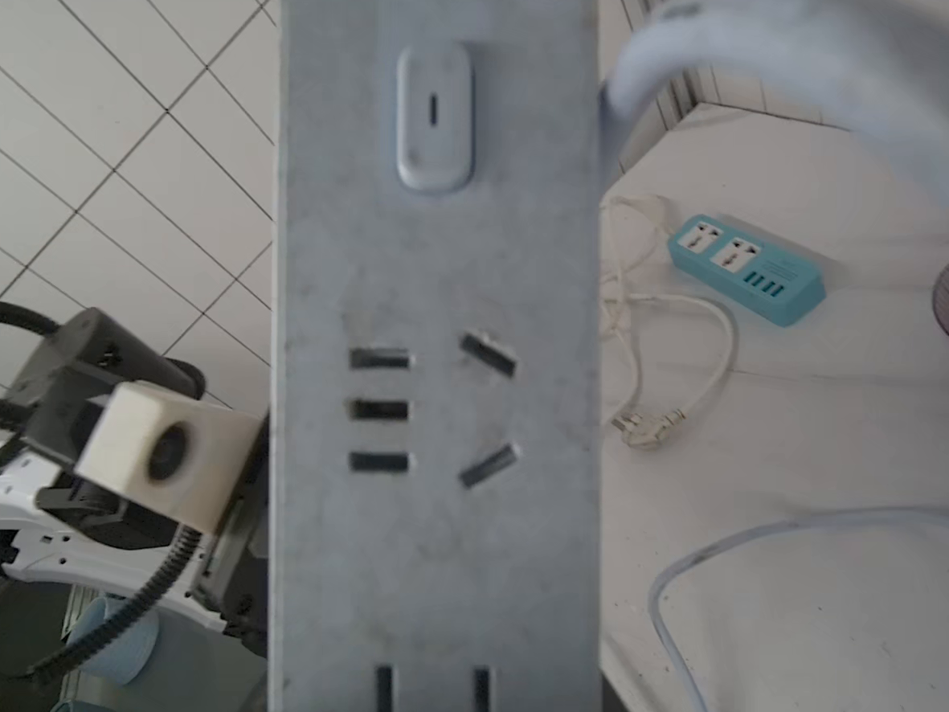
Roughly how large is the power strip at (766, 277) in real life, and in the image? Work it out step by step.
Actual size ≈ 15.3 cm
Endpoints: (681, 229), (815, 305)
Size in pixels = √((815 - 681)² + (305 - 229)²) = 154 px
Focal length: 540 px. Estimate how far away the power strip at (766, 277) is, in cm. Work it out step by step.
Distance from the camera = focal length × actual size / size in pixels = 540 × 15.3 / 154 = 53.6 cm
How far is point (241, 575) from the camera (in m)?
0.220
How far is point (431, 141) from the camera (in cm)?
7.6
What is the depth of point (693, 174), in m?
0.676
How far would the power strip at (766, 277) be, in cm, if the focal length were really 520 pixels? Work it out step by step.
Distance from the camera = focal length × actual size / size in pixels = 520 × 15.3 / 154 = 51.7 cm
